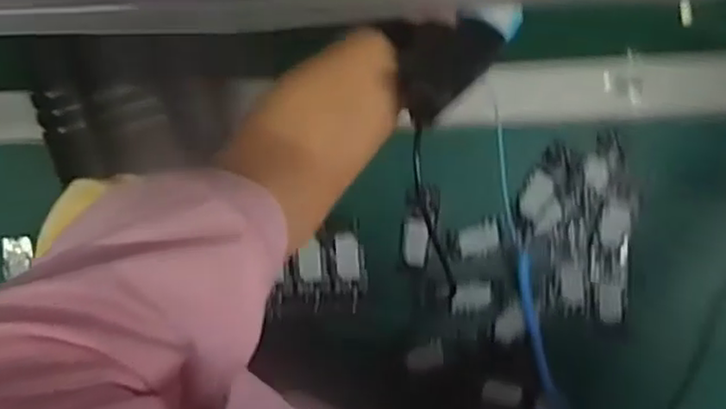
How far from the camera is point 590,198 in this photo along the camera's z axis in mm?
541

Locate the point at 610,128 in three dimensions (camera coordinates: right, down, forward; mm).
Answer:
(193, -59, 535)

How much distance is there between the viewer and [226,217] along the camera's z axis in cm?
28.4

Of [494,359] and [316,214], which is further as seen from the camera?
[494,359]

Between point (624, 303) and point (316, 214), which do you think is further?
point (624, 303)

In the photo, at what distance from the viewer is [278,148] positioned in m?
0.363

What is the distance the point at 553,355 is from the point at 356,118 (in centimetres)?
28.3

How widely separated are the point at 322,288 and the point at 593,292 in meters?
0.217

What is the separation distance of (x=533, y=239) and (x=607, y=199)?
0.065 meters

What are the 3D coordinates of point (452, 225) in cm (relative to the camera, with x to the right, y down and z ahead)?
(7.2, 1.7, 55.2)

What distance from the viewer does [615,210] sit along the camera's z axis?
1.769 ft

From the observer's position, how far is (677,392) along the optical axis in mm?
522

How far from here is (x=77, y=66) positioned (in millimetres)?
549

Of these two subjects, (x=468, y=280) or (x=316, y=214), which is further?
(x=468, y=280)

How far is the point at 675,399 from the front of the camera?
0.523 metres

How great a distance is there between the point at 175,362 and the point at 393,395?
346 mm

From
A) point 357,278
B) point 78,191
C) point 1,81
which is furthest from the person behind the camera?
point 1,81

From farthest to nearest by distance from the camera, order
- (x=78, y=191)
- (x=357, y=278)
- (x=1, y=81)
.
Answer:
1. (x=1, y=81)
2. (x=357, y=278)
3. (x=78, y=191)

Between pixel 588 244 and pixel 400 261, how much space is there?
0.150 metres

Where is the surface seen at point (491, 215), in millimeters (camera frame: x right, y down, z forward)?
(103, 9, 548)

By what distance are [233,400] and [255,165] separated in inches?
6.50

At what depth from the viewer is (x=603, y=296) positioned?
21.54 inches

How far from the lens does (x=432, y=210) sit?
1.804 ft
